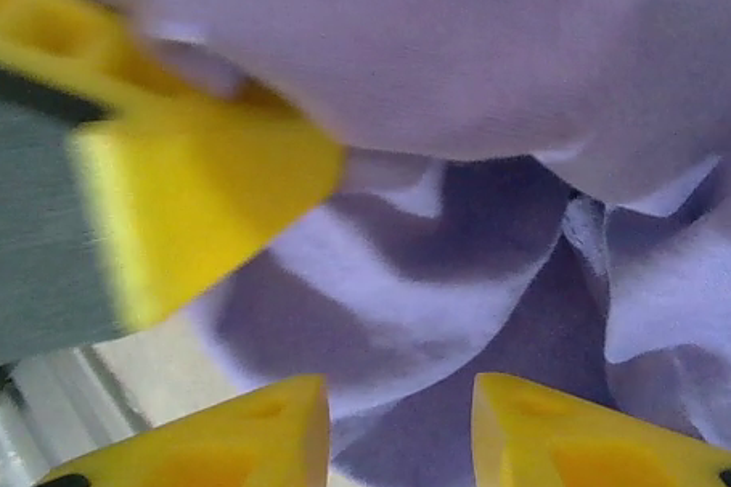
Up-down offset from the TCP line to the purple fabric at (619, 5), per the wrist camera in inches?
2.2 inches up.
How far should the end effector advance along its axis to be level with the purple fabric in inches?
0.7 inches.
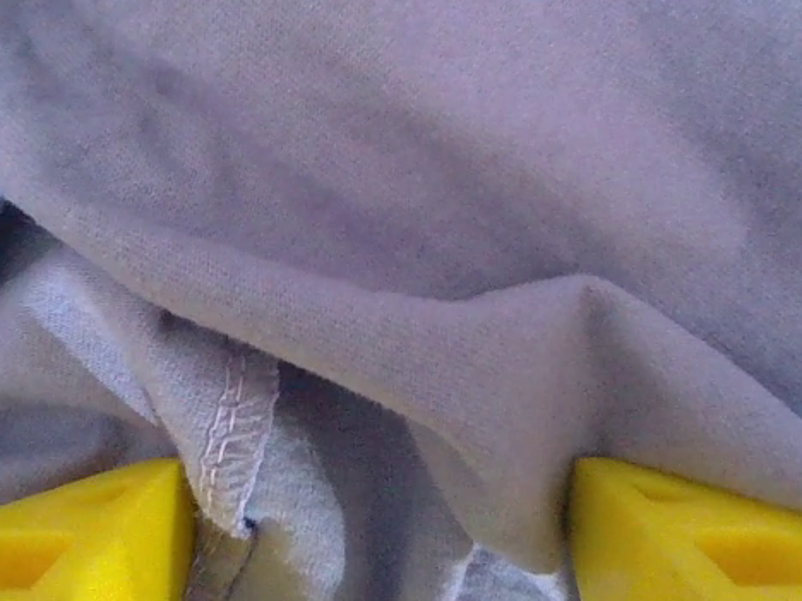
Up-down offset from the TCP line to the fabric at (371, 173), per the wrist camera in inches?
1.6 inches up.
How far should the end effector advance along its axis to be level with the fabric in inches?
0.7 inches.
